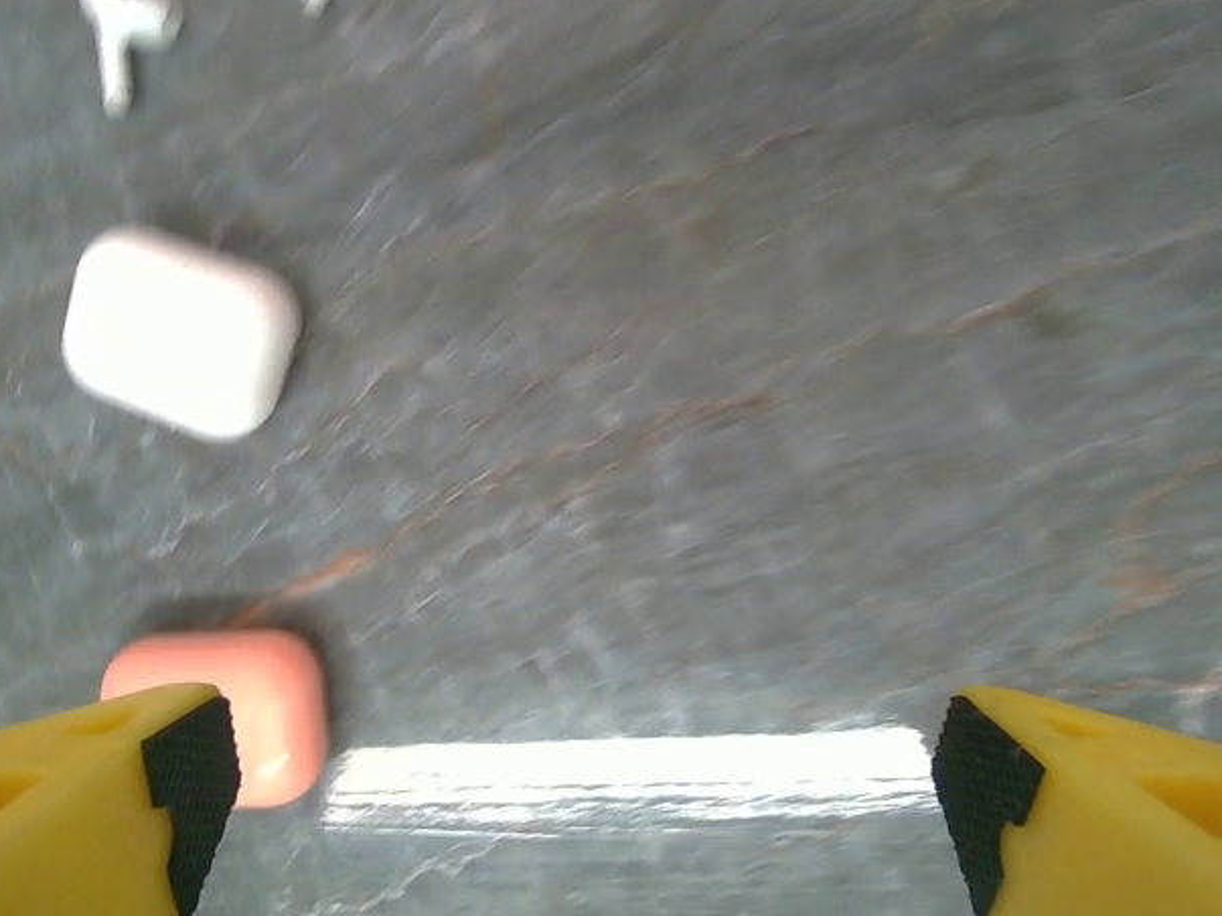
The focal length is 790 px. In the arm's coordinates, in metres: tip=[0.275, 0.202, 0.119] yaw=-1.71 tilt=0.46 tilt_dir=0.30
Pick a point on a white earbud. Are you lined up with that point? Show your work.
White earbud: at (130, 13)
Going straight down, the gripper lands at: (670, 548)
Gap right in the picture ~ -0.139 m
Gap up in the picture ~ 0.136 m
Picture right, in the arm's axes = (cos(yaw), sin(yaw)) = (cos(-1.71), sin(-1.71)) = (-0.139, -0.990)
Picture up, in the arm's axes = (-sin(yaw), cos(yaw)) = (0.990, -0.139)
Move = gap right * picture right + gap up * picture up = -0.139 * (-0.139, -0.990) + 0.136 * (0.990, -0.139) = (0.154, 0.119) m
New position = tip + move = (0.275, 0.202) + (0.154, 0.119) = (0.429, 0.321) m
Distance to move = sqrt(0.154**2 + 0.119**2) = 0.195 m
Lined up (within 0.02 m)? 0.195 >= 0.02, so no
